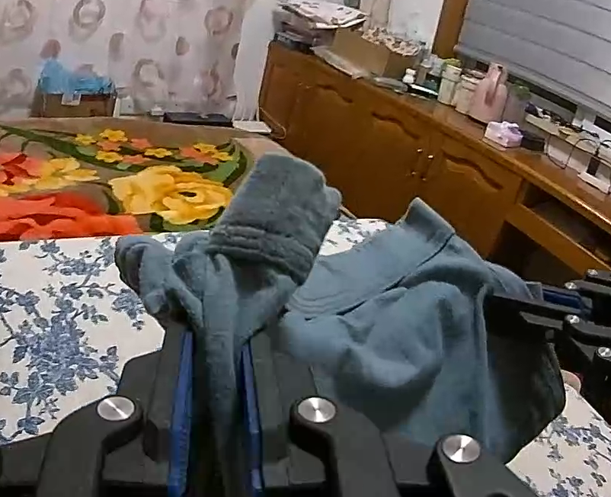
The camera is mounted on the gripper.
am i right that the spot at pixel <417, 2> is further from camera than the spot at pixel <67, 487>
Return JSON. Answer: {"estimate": true}
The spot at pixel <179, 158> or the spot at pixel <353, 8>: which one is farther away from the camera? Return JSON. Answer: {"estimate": "spot at pixel <353, 8>"}
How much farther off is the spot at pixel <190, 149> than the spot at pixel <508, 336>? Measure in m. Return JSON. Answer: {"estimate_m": 1.20}
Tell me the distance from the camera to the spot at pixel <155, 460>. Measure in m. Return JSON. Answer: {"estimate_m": 0.07}
